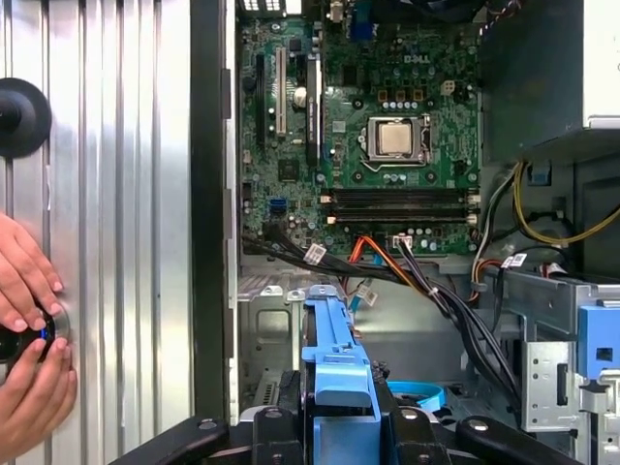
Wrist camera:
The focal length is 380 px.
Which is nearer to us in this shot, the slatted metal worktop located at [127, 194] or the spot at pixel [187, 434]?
The spot at pixel [187, 434]

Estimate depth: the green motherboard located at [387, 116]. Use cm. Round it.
About 39 cm

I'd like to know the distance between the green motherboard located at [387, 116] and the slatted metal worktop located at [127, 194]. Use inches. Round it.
About 11 in

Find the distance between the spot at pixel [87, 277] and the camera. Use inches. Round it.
About 16 in

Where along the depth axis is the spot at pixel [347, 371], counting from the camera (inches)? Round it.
About 5 in

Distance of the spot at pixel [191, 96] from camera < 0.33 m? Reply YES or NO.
YES

